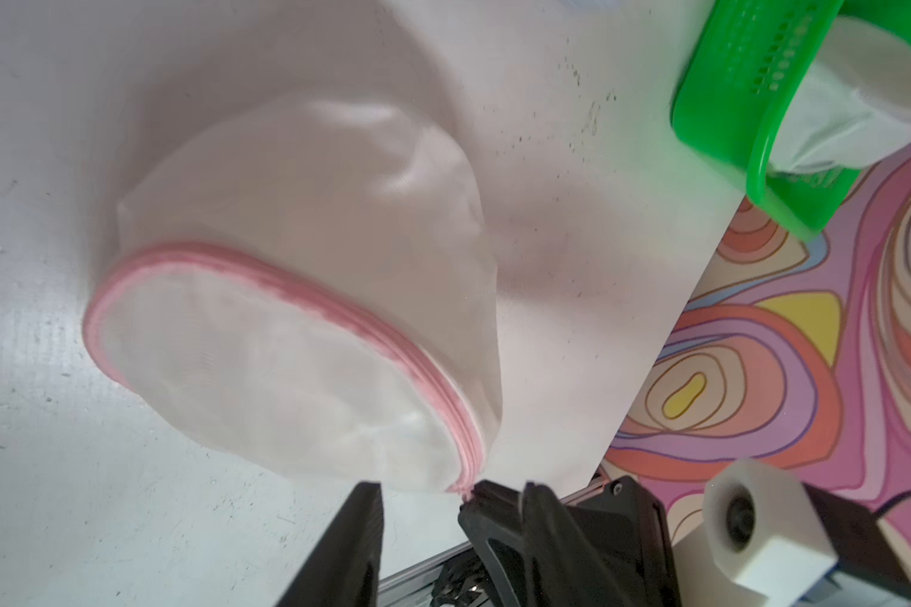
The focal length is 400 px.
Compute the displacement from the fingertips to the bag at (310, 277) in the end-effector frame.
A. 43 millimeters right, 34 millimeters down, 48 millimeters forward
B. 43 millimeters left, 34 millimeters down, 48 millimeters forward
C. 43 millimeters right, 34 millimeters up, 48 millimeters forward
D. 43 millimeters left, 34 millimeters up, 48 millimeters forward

D

